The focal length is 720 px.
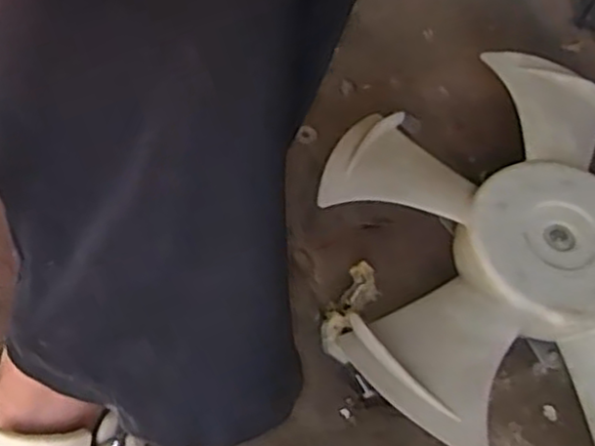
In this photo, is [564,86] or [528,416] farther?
[564,86]

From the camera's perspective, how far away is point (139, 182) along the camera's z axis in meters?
0.195

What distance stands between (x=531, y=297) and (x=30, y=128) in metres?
0.334

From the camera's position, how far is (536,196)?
1.598ft

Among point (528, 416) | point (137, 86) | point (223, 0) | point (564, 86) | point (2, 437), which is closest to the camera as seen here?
point (223, 0)

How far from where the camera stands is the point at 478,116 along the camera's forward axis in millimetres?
589

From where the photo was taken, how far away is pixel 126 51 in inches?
6.31

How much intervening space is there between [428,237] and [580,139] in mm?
135

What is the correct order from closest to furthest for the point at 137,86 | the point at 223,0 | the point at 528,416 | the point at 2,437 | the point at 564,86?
the point at 223,0 → the point at 137,86 → the point at 2,437 → the point at 528,416 → the point at 564,86

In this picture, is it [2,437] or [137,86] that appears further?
[2,437]

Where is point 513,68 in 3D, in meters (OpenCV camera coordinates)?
(0.158, -0.114, 0.539)

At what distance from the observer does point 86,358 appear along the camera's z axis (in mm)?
287

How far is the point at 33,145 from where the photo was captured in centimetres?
21.6

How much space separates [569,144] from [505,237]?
106 millimetres

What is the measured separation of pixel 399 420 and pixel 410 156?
0.183 meters

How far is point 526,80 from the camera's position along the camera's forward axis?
545 mm

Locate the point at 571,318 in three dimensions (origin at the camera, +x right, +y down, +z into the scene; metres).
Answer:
(0.163, 0.057, 0.445)

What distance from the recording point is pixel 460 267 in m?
0.486

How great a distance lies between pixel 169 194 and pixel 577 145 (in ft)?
1.387

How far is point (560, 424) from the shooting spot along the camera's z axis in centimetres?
47.3

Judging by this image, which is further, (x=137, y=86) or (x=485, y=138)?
(x=485, y=138)

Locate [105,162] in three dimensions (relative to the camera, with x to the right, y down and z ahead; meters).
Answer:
(-0.054, -0.017, 0.198)

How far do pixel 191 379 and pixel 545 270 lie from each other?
0.919ft
